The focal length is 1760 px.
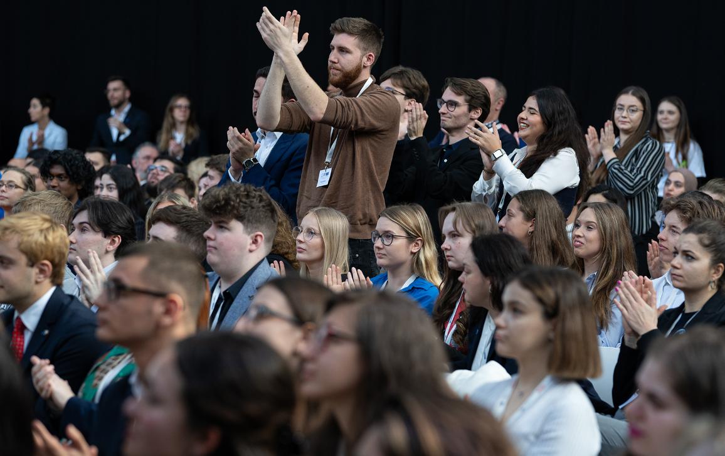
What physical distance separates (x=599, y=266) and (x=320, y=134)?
1.50m

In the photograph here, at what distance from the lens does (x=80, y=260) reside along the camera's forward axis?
24.2 feet

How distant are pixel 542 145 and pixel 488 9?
5909 millimetres

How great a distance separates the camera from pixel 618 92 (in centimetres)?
1371

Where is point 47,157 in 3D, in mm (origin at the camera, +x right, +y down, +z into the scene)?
(-2103, -470, 11770)

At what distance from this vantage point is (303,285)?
4.54 metres

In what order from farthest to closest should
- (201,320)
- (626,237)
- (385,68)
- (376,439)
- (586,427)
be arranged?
(385,68), (626,237), (201,320), (586,427), (376,439)

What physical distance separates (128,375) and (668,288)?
3.69 metres

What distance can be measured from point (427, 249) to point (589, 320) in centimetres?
349

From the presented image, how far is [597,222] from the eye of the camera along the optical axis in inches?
316

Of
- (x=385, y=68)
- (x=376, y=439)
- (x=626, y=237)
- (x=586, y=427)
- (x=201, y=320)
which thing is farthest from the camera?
(x=385, y=68)

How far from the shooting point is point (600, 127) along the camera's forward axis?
13.9m

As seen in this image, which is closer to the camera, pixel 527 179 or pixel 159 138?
pixel 527 179

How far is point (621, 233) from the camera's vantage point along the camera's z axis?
8.07 m

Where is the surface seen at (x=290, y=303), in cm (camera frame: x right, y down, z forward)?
(-18, 19, 443)

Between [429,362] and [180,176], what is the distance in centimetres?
874

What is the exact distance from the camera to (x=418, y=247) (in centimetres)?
813

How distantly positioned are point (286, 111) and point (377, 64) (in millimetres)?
7767

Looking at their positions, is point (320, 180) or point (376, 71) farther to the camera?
point (376, 71)

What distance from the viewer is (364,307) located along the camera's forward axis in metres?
3.72

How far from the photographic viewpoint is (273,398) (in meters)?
3.33

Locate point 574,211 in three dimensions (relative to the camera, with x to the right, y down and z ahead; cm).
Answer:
(121, -9, 1006)

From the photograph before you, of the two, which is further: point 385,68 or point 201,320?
point 385,68
